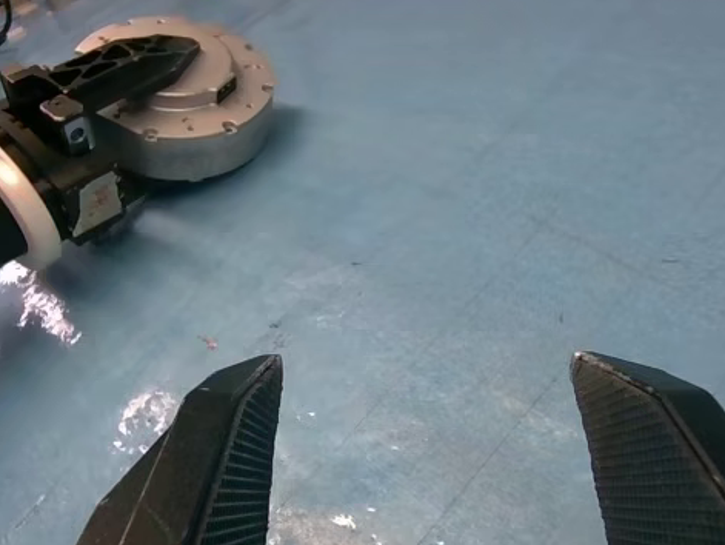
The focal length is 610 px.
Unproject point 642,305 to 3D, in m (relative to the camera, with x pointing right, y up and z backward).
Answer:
(0.085, -0.010, -0.183)

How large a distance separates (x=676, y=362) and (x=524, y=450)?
0.164 ft

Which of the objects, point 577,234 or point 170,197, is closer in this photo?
point 577,234

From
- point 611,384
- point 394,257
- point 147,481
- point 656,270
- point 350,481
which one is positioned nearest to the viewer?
point 147,481

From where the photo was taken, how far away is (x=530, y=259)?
0.212m

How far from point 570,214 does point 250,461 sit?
177 millimetres

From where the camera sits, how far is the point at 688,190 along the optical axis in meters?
0.217

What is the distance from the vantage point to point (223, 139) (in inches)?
11.03

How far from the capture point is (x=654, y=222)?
0.209 m

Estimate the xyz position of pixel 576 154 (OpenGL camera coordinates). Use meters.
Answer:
(0.087, 0.048, -0.250)

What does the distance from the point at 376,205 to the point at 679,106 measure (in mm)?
133

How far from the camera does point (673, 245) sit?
19.8cm

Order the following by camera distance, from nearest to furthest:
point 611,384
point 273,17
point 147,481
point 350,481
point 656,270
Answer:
point 147,481
point 611,384
point 350,481
point 656,270
point 273,17

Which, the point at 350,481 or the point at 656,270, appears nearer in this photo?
the point at 350,481

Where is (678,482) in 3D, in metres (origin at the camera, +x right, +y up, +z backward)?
(0.037, -0.025, -0.070)

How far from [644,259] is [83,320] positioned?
8.54 inches

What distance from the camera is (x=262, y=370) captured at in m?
0.092

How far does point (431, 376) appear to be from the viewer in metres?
0.184

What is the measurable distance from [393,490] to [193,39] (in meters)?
0.240

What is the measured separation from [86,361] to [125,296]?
34 millimetres

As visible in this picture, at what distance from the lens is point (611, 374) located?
0.292ft

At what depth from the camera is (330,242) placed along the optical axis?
24.7cm

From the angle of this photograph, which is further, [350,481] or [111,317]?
[111,317]
